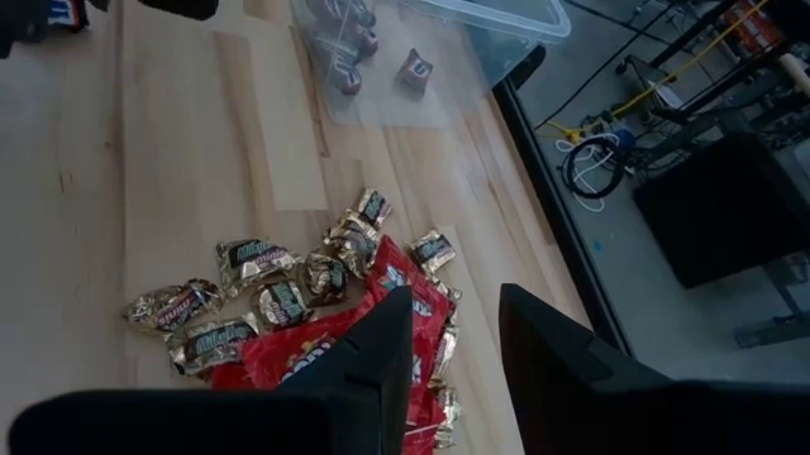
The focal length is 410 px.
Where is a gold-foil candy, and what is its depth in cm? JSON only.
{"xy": [251, 259], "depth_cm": 26.2}
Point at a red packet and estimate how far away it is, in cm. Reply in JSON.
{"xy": [280, 353], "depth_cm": 23.3}
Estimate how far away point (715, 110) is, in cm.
225.4
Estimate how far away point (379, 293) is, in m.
0.256
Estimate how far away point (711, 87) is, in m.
2.602
